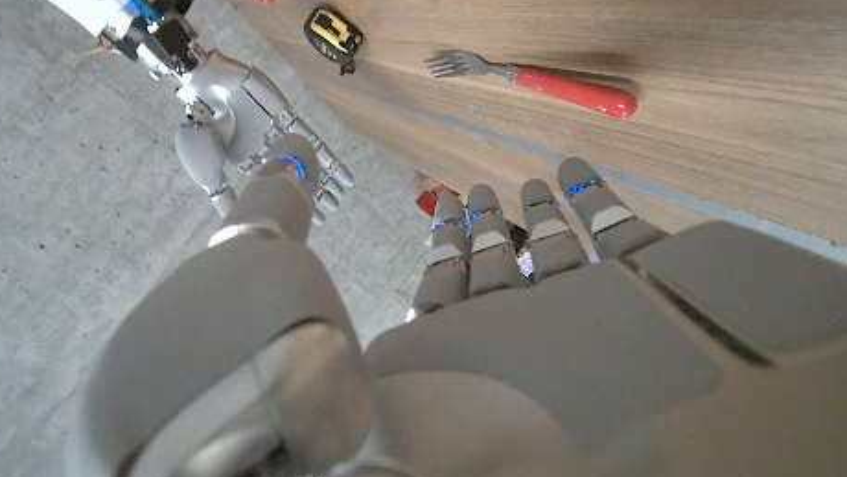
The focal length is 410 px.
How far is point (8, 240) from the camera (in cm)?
76.2
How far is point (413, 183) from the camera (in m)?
1.24
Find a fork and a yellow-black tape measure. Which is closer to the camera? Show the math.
Fork: pixel (544, 80), depth ~ 27.6 cm
Yellow-black tape measure: pixel (332, 30), depth ~ 45.9 cm
Comparison: 27.6 < 45.9
Answer: fork
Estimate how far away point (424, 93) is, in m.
0.48
